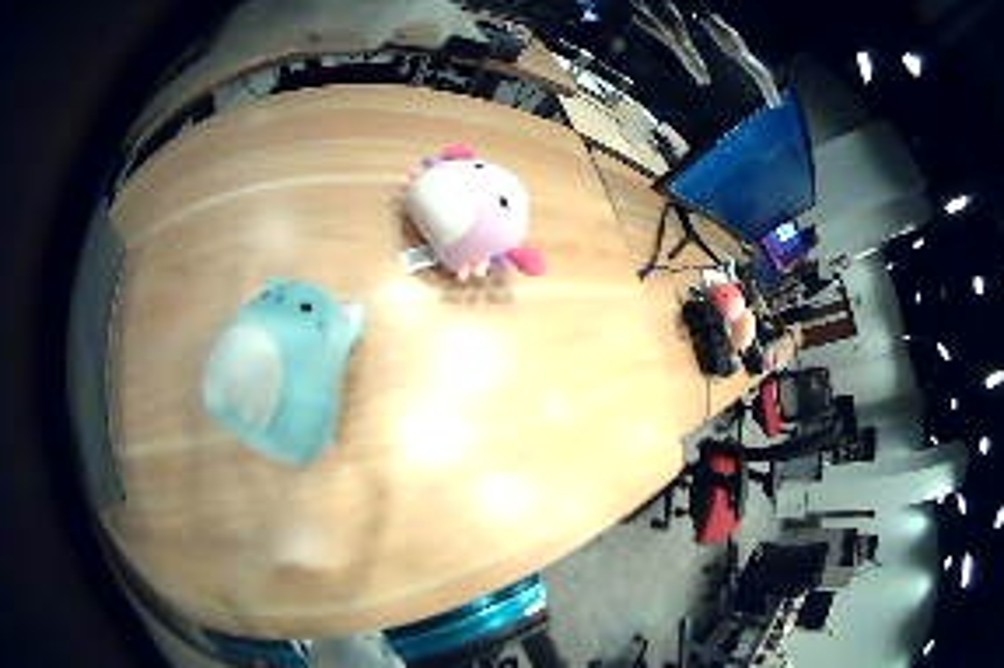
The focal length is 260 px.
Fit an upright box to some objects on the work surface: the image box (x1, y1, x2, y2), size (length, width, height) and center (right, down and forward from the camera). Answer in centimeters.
1. pink plush toy: [406, 143, 546, 280], [18.5, 9.5, 9.1], [-4.4, -12.2, 26.0] cm

